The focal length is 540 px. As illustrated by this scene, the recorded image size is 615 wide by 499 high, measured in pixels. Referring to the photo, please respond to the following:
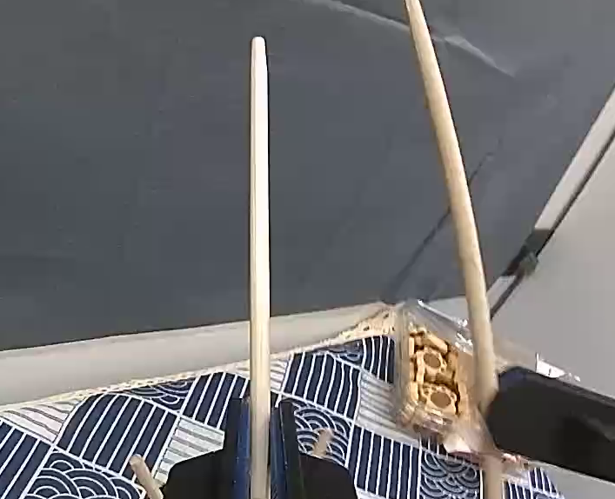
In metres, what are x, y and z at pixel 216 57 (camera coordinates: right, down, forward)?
(-0.053, -0.117, 0.308)

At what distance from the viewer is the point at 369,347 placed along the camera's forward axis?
0.579 metres

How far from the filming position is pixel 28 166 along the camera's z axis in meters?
0.285

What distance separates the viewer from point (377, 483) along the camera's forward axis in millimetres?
436

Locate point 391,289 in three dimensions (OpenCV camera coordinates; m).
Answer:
(0.100, 0.047, 0.632)

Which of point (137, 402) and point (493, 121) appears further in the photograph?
point (493, 121)

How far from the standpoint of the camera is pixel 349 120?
404 mm

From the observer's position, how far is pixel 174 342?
0.468 metres

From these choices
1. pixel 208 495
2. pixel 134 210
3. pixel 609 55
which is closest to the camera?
pixel 208 495

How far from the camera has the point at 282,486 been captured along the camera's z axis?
86 mm

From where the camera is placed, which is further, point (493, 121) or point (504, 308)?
point (504, 308)

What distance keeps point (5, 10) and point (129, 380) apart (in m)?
0.307

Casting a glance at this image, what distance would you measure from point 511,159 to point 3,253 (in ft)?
1.699

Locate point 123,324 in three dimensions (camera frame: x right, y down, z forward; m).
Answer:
(-0.153, 0.062, 0.426)

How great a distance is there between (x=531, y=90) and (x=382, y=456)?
15.49 inches

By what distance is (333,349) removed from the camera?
0.552m

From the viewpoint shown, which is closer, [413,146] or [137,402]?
[137,402]

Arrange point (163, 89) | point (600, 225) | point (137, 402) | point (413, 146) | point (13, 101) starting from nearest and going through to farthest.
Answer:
point (13, 101)
point (163, 89)
point (137, 402)
point (413, 146)
point (600, 225)

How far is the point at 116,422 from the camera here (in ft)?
1.236

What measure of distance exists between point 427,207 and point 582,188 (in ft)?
1.202

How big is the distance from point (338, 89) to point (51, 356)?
1.010 ft

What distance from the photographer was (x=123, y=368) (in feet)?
1.392

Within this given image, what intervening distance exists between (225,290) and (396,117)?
209 mm
